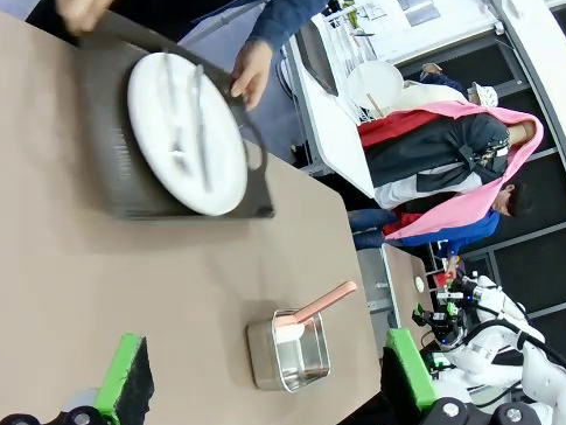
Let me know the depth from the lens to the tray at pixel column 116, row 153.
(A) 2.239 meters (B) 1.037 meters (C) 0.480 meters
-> (C)
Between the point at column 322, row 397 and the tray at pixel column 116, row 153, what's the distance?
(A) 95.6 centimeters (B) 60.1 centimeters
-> (B)
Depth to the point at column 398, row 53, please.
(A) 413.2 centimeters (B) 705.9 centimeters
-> (A)
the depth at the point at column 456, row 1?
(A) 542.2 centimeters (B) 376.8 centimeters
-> (B)
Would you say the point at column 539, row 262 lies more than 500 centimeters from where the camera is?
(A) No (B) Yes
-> (A)
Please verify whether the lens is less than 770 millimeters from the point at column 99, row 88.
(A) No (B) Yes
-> (B)
